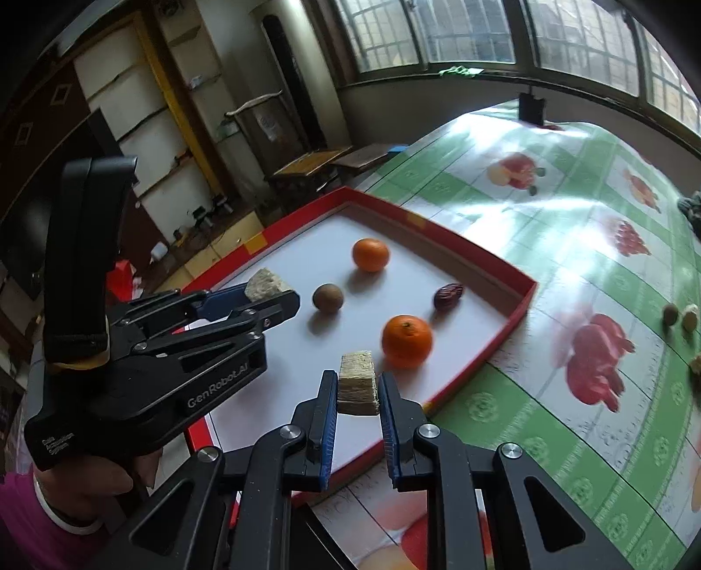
Turn the photo upside down with a half-turn. Is the dark red wrinkled date at <446, 297> then to the left or right of the brown round fruit at <327, 297>? left
If I exchange the positions of the dark red wrinkled date at <446, 297> and the brown round fruit at <327, 297>, which way does the dark red wrinkled date at <446, 297> travel in this photo, left or right? left
